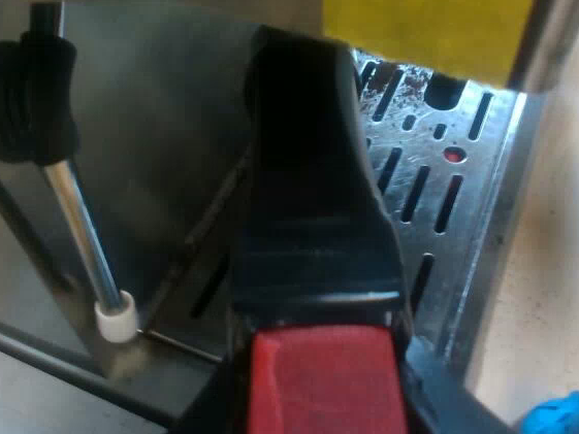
**Question:** Compare the depth of the surface at column 433, row 273 and the surface at column 46, row 196. Which is farther?
**Answer:** The surface at column 433, row 273.

**Question:** When you look at this picture and think about how far things are from the camera, which would you say is nearer, the surface at column 448, row 151 or the surface at column 561, row 166?
**Answer:** The surface at column 448, row 151.

**Question:** Which is at less depth: the surface at column 35, row 202 or the surface at column 10, row 98?
**Answer:** The surface at column 10, row 98.

